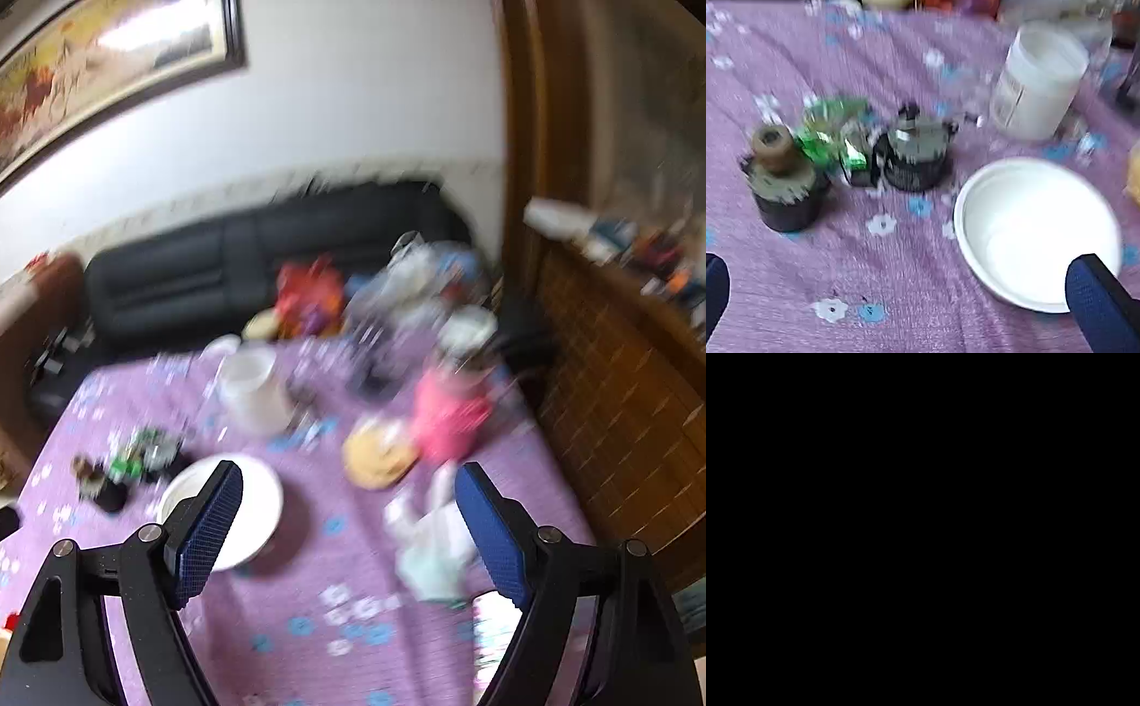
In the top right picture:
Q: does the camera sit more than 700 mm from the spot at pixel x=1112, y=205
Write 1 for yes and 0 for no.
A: 0
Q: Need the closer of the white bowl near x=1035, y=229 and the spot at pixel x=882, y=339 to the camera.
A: the spot at pixel x=882, y=339
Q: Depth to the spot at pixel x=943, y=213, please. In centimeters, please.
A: 37.2 cm
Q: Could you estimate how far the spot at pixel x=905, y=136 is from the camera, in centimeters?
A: 36.0 cm
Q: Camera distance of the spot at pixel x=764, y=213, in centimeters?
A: 32.6 cm
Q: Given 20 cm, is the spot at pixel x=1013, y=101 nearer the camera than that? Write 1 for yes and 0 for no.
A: 0
